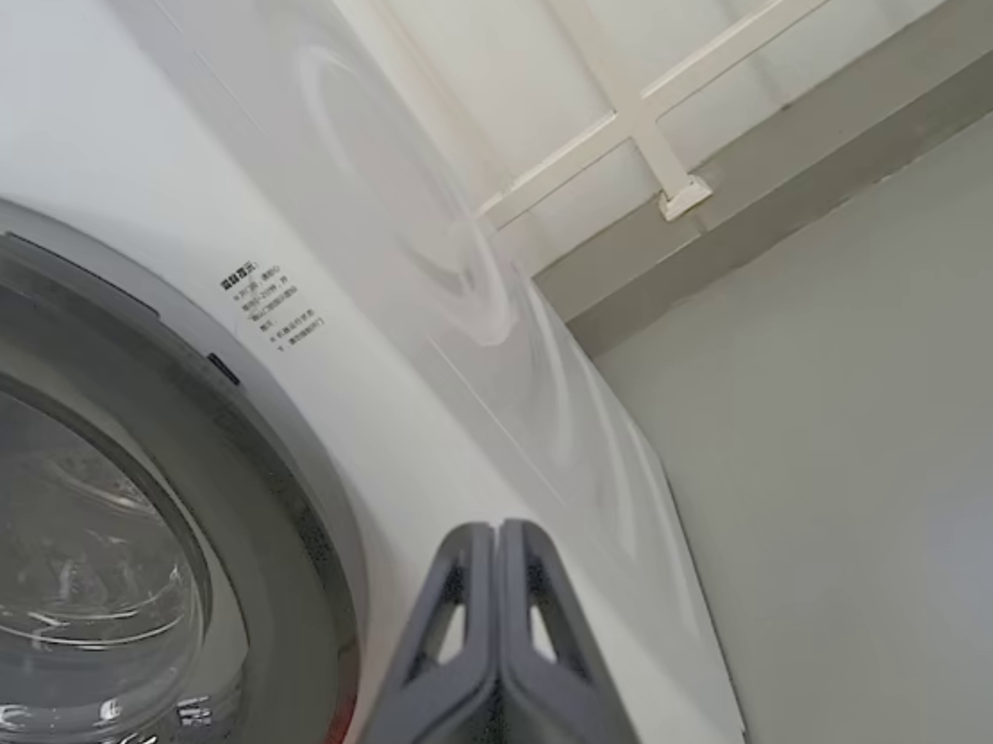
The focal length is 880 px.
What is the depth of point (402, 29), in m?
1.305
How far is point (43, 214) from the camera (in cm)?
42.1
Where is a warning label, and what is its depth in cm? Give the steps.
Pixel: (259, 284)
Edge pixels: (241, 264), (304, 340)
Span in the image = √((304 - 241)² + (340 - 264)²) = 99 px
Actual span ≈ 4.7 cm
Depth = focal length × actual span / span in the image = 880 × 4.7 / 99 = 41.8 cm
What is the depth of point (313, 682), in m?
0.517
